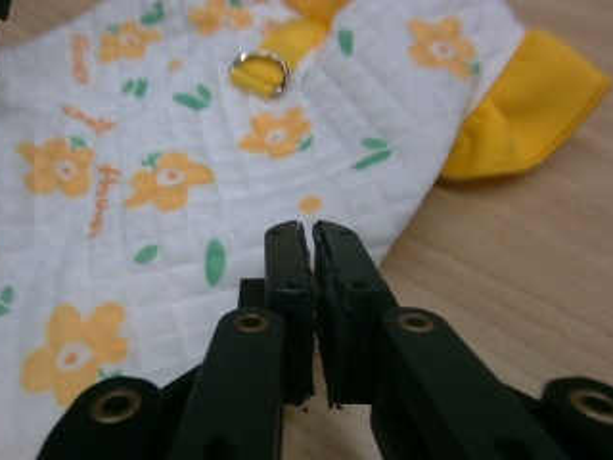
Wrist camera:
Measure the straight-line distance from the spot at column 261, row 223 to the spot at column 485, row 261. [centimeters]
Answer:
7.4 cm.
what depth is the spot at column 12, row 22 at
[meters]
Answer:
0.209 m.
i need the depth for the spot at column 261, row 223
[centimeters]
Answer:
10.5 cm.
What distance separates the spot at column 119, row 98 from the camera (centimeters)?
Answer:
16.7 cm.
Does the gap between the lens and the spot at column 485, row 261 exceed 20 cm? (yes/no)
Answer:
No.
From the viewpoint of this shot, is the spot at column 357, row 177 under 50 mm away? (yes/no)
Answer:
No.
